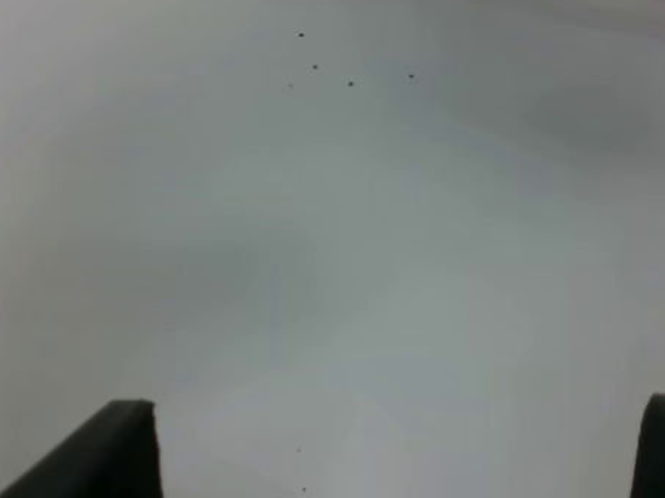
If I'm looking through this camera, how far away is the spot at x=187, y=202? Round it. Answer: 0.46 m
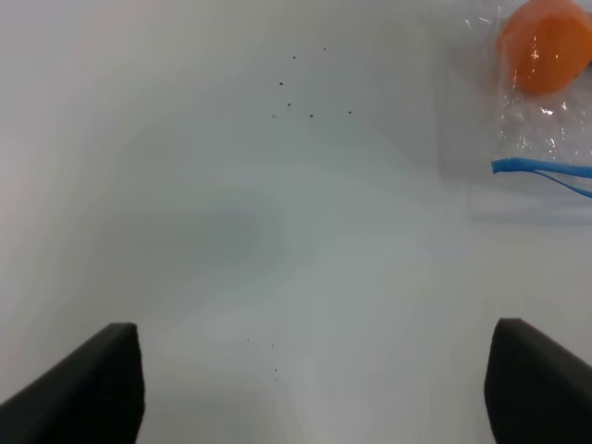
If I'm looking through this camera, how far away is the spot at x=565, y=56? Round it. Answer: 0.47 m
